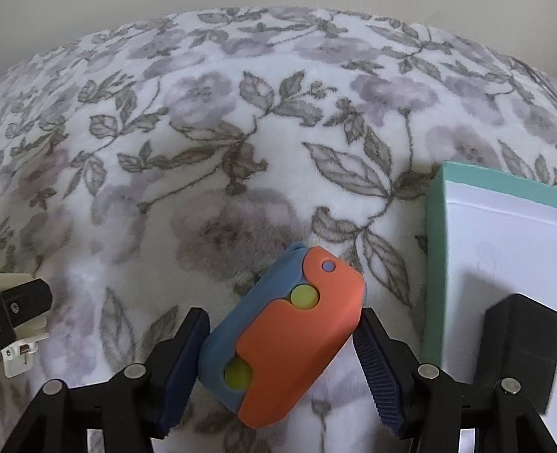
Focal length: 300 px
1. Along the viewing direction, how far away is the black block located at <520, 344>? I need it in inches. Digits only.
3.6
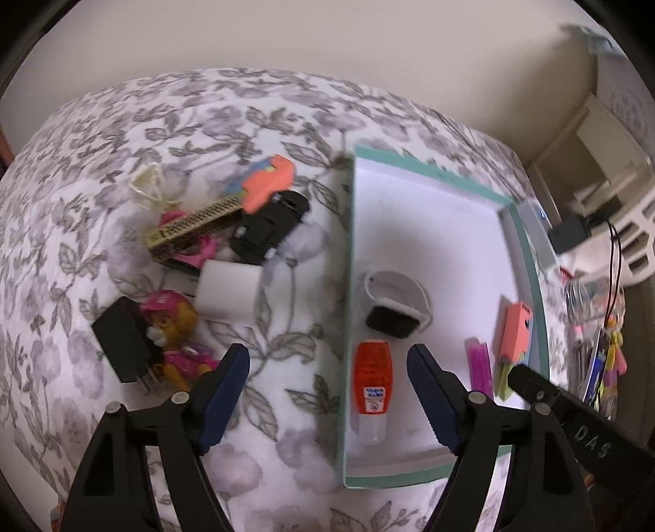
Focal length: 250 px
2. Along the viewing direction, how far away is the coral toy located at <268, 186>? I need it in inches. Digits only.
8.0
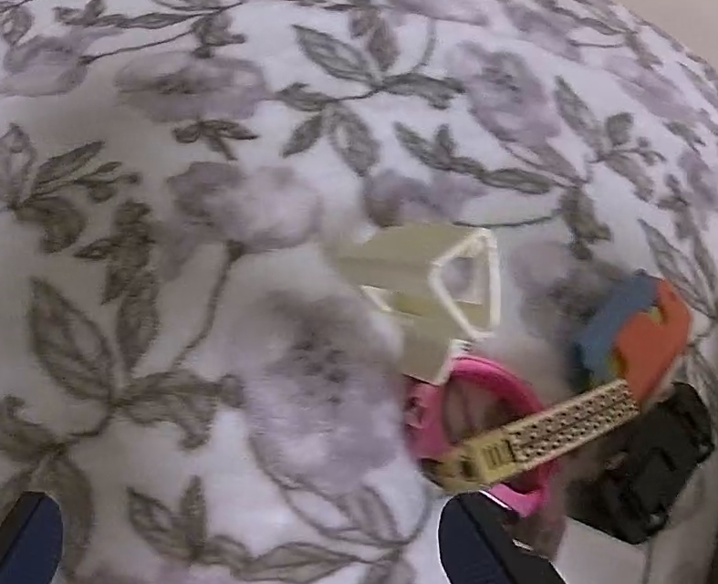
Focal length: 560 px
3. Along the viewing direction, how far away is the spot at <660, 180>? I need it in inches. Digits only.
11.6
